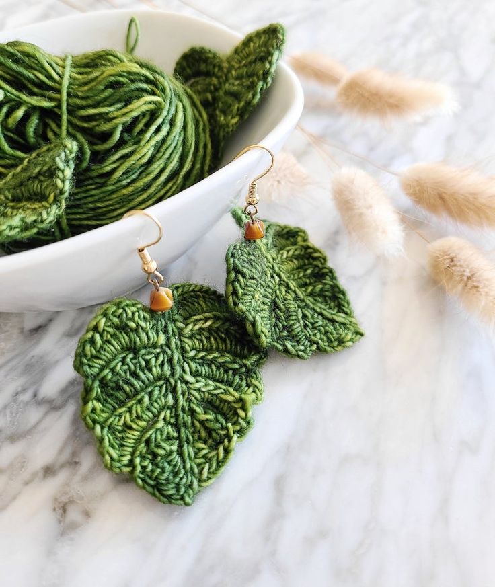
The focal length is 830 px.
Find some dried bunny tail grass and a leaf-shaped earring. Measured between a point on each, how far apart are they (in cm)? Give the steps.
Dried bunny tail grass: pixel (392, 95), depth ≈ 28.2 cm
Leaf-shaped earring: pixel (169, 386), depth ≈ 20.7 cm
Offset in the image plane ≈ 11.4 cm
Depth offset = 28.2 - 20.7 = 7.5 cm
Distance = sqrt(offset in the image plane^2 + depth offset^2) = sqrt(11.4^2 + 7.5^2) = 13.6 cm
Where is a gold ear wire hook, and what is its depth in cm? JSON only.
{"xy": [144, 253], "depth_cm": 20.4}
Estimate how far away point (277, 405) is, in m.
0.219
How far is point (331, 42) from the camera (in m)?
0.346
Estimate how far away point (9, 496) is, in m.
0.204
